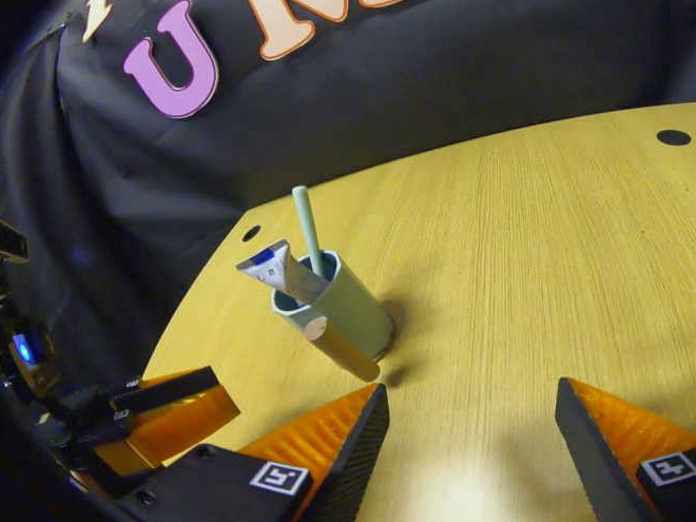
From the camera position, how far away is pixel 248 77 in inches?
23.89

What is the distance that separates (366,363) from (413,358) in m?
0.057

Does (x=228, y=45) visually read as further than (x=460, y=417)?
Yes

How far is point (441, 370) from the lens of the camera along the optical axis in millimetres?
265

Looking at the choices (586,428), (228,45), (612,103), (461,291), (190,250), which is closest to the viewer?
(586,428)

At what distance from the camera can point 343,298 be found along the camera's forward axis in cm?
27.1

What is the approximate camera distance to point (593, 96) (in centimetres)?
40.2

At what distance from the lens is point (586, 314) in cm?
21.6

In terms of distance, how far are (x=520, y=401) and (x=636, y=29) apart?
0.649 metres

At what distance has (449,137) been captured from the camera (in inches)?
22.69

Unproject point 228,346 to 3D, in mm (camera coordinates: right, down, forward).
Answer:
(-191, 141, 480)

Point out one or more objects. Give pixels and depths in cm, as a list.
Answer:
- pale green cup [344,309]: 27.2 cm
- desktop [638,283]: 20.0 cm
- toothbrush [307,229]: 29.6 cm
- toothpaste tube [275,270]: 23.1 cm

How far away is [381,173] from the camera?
0.628 metres

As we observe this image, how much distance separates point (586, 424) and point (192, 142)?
94.1 cm

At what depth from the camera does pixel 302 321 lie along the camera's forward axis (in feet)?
0.863

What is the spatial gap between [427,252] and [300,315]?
0.191 m

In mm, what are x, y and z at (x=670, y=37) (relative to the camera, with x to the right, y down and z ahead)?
(482, -449, 242)

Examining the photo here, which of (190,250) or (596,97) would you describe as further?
(190,250)
